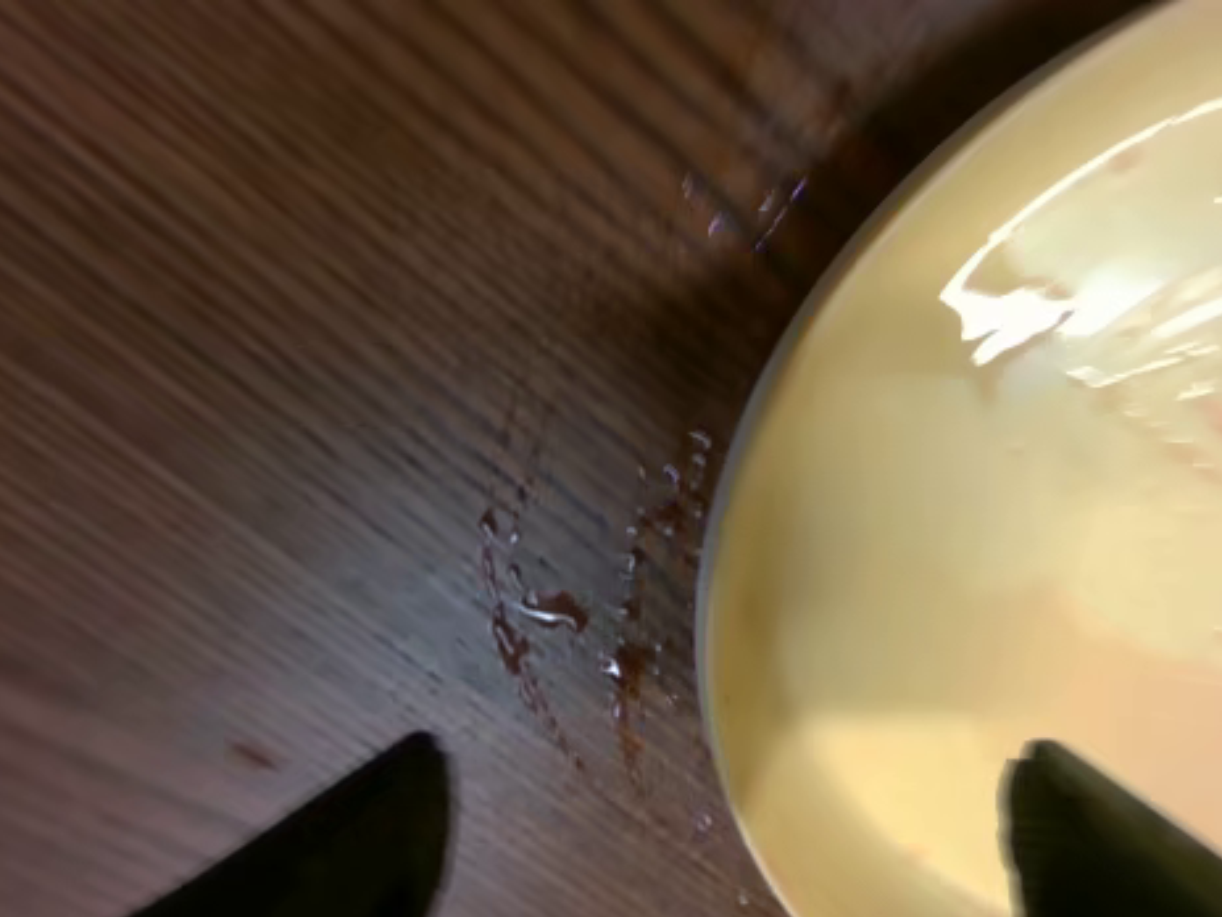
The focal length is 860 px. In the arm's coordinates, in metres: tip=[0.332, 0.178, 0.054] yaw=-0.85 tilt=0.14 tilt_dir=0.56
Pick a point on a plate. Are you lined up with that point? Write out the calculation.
Plate: pixel (941, 581)
Spot straight below the gripper: (722, 645)
Gap right in the image: about 0.035 m
Gap up in the image: about 0.004 m
Image right, in the arm's axes = (cos(yaw), sin(yaw)) = (cos(-0.85), sin(-0.85)) = (0.660, -0.751)
Image up, in the arm's axes = (-sin(yaw), cos(yaw)) = (0.751, 0.660)
Move = gap right * image right + gap up * image up = 0.035 * (0.660, -0.751) + 0.004 * (0.751, 0.660) = (0.026, -0.024) m
Goal = tip + move = (0.332, 0.178) + (0.026, -0.024) = (0.358, 0.154) m
Distance to move = sqrt(0.026^2 + (-0.024)^2) = 0.035 m
Lined up (within 0.02 m)? 0.035 >= 0.02, so no
